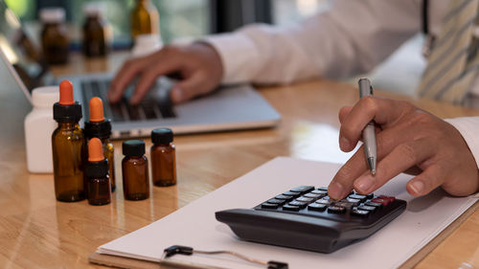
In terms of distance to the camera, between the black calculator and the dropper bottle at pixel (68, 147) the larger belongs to the dropper bottle.
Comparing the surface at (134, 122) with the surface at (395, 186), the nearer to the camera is the surface at (395, 186).
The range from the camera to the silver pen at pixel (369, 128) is 973 millimetres.
